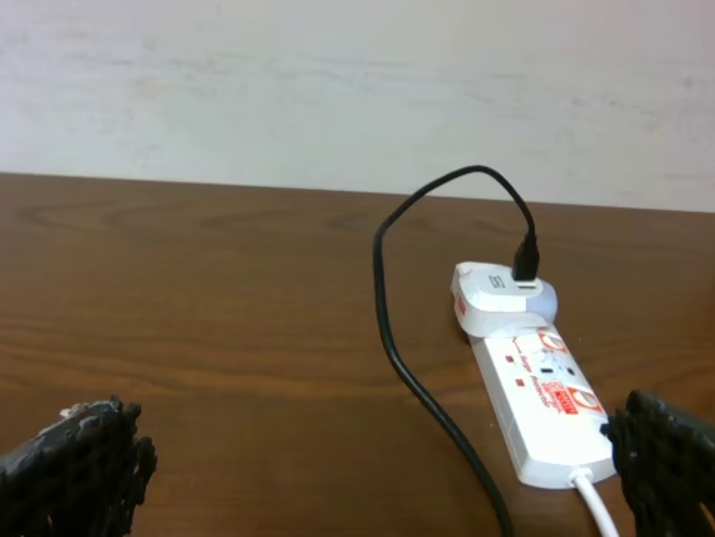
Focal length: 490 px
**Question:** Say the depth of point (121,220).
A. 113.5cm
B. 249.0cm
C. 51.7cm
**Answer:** C. 51.7cm

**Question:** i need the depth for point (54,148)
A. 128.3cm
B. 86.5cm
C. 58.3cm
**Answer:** C. 58.3cm

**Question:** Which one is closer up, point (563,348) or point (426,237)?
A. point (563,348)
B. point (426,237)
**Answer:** A. point (563,348)

